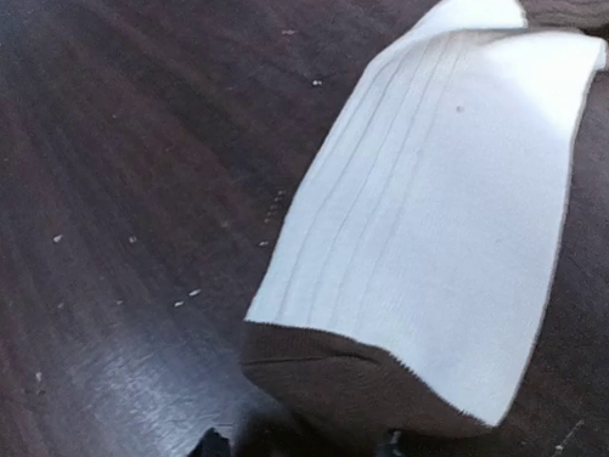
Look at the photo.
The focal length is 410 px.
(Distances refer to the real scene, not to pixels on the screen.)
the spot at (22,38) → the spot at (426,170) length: 22.1 centimeters
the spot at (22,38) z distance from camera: 17.6 centimeters
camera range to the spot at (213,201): 12.4 centimeters
